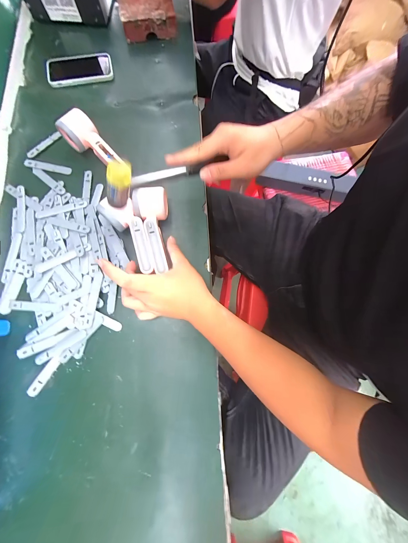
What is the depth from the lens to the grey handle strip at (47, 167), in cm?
40.9
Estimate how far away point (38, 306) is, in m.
0.341
